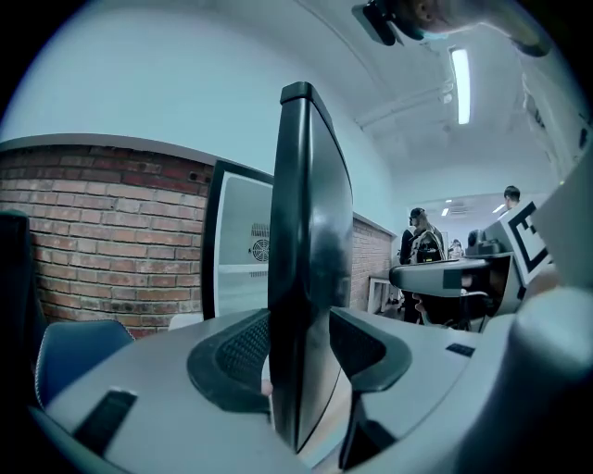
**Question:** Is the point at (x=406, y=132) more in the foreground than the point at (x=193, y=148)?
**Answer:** no

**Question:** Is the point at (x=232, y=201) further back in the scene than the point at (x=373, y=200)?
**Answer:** no

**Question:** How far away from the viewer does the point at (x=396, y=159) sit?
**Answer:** 2.45 m

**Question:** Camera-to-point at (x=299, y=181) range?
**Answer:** 0.09 m

